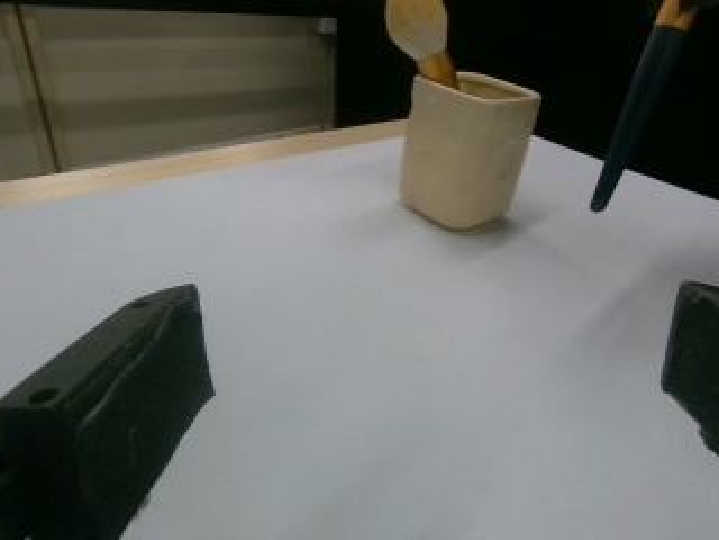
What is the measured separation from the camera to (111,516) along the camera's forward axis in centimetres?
6.5

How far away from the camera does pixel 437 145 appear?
0.37m

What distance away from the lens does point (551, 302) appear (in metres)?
0.33

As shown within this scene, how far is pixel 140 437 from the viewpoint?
0.07 meters

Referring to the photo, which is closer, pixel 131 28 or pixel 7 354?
pixel 7 354

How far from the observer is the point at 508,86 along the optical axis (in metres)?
0.40

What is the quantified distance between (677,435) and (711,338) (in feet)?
0.69

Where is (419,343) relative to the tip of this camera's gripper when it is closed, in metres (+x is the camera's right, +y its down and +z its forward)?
(0.018, 0.034, 0.167)

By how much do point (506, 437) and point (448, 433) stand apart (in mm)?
29

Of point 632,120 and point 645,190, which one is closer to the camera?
point 632,120

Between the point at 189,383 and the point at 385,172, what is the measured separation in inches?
16.82

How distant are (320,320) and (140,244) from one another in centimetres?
14.2

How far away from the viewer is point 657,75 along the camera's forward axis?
244 mm

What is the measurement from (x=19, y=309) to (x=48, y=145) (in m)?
1.30

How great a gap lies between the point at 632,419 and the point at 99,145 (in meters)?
1.55

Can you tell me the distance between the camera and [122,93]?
141.0cm

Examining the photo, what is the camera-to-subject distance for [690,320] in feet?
0.26

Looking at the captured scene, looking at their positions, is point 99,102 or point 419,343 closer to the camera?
point 419,343

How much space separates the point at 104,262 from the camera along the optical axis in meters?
0.32

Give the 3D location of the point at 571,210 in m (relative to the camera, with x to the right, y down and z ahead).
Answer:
(0.208, -0.058, 0.464)

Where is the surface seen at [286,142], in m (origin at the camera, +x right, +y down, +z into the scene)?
(-0.087, -0.153, 0.593)

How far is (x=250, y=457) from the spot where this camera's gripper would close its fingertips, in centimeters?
13.5

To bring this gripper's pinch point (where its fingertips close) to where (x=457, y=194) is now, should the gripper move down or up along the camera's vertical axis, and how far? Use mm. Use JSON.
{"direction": "up", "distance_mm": 66}

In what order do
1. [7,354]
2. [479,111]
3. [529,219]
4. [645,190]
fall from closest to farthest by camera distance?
[7,354] → [479,111] → [529,219] → [645,190]

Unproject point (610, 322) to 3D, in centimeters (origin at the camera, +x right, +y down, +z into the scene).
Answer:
(16.7, 3.5, 31.5)

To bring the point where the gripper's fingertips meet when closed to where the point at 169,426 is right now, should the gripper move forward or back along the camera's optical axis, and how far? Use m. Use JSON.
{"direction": "back", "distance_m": 0.033}

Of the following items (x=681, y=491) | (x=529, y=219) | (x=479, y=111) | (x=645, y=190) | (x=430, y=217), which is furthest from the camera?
(x=645, y=190)
